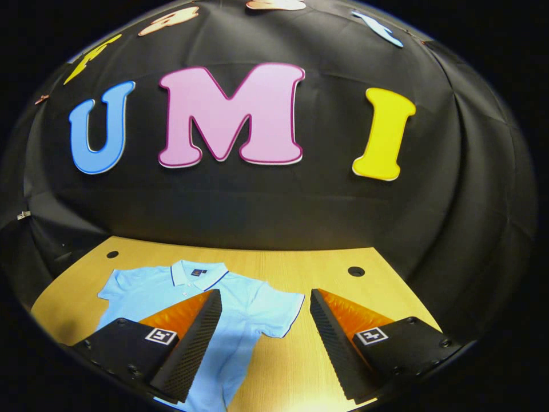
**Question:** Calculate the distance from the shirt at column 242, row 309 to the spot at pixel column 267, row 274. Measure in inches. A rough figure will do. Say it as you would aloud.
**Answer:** five inches

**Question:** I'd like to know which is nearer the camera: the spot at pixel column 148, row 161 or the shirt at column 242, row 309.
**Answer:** the shirt at column 242, row 309

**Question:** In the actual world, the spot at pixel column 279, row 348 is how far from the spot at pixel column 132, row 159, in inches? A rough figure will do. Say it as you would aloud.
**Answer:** twenty-four inches

